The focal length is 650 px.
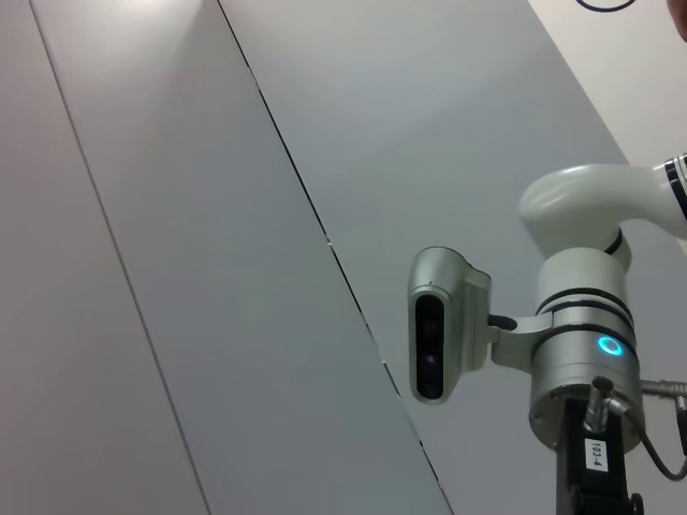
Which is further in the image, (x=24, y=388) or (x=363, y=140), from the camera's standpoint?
(x=363, y=140)

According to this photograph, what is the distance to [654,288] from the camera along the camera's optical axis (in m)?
0.84

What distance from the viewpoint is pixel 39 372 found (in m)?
0.52

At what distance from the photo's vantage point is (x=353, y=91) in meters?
1.05

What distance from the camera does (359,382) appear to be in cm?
90.5

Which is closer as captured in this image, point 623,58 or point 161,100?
point 161,100

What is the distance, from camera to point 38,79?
0.69 m

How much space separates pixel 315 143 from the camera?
1067 mm

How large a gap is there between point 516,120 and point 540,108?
0.04 meters

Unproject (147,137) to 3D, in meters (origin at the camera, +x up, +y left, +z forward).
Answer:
(0.149, 0.229, 0.797)

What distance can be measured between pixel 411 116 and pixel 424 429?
471 mm

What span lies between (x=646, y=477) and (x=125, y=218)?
2.316ft

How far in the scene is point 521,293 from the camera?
91.5 centimetres

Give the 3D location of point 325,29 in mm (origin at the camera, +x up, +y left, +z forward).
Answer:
(379, 17, 1078)

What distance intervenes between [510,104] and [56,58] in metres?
0.60

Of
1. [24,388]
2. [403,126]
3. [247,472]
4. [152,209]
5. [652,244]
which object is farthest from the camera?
[403,126]

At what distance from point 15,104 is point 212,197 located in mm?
259

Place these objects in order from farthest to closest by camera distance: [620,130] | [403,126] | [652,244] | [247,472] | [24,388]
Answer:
[620,130]
[403,126]
[652,244]
[247,472]
[24,388]

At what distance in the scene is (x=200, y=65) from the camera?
1003mm

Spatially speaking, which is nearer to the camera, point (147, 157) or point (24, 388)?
point (24, 388)

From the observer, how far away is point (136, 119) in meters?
0.80

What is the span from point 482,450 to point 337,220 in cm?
40.4

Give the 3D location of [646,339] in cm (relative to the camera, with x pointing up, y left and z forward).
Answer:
(-10.1, -39.6, 84.3)
